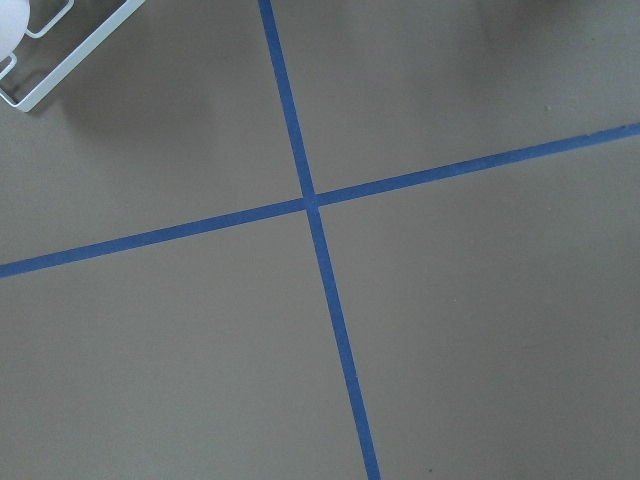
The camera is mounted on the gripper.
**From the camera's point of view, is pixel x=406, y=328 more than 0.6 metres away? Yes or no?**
no

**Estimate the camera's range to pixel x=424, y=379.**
0.372 metres

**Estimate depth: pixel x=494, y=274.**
0.375 metres

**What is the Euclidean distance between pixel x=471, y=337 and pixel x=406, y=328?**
0.053 metres

